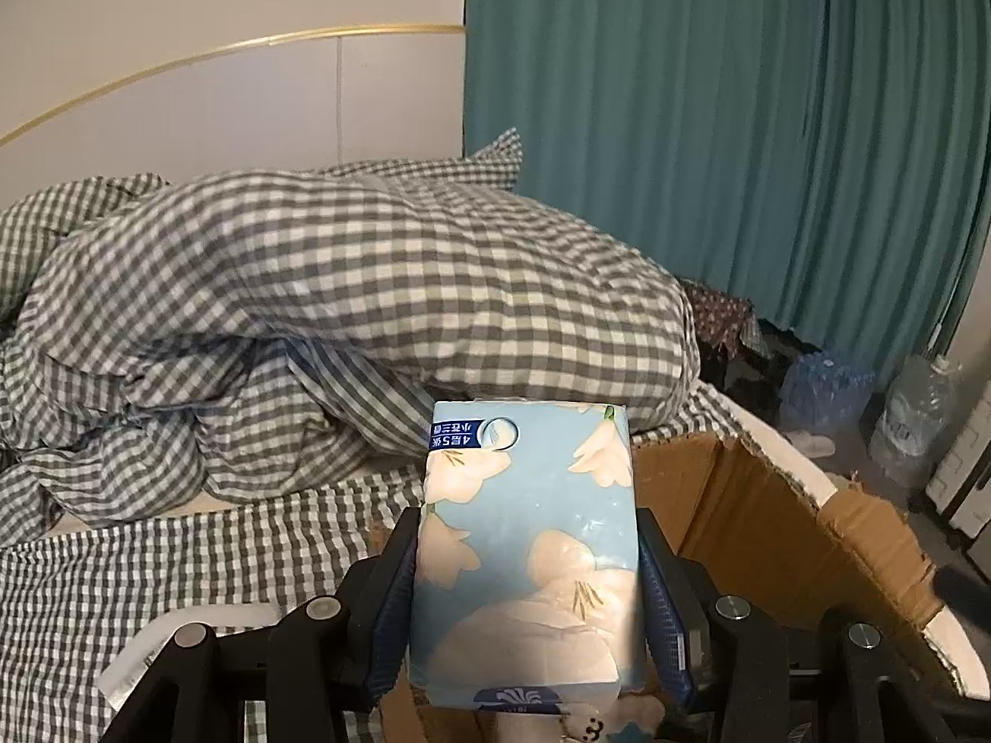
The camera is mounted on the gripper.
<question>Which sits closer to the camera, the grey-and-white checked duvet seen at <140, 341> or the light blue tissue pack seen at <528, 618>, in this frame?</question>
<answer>Of the two, the grey-and-white checked duvet seen at <140, 341> and the light blue tissue pack seen at <528, 618>, the one nearest the camera is the light blue tissue pack.</answer>
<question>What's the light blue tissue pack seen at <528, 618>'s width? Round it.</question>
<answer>The light blue tissue pack seen at <528, 618> measures 5 centimeters across.</answer>
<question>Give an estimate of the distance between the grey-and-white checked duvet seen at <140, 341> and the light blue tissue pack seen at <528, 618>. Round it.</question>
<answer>The light blue tissue pack seen at <528, 618> lies at a distance from the grey-and-white checked duvet seen at <140, 341> of about 43 centimeters.</answer>
